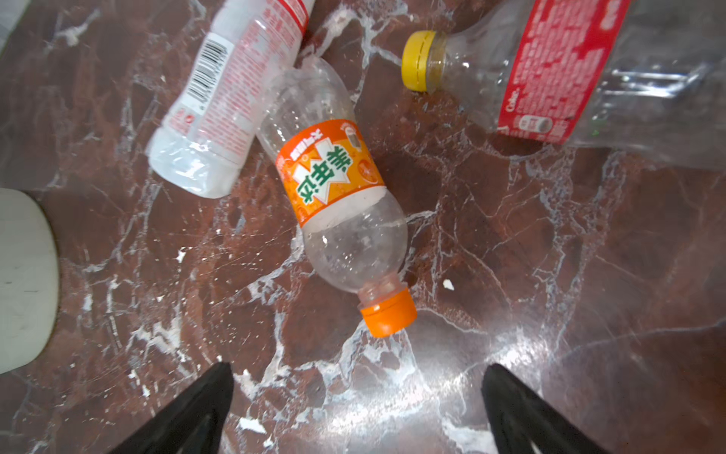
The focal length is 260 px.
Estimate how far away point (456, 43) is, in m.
0.137
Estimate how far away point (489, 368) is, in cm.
9.2
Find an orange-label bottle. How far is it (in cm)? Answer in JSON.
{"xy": [326, 167], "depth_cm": 13.5}
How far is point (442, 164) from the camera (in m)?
0.171
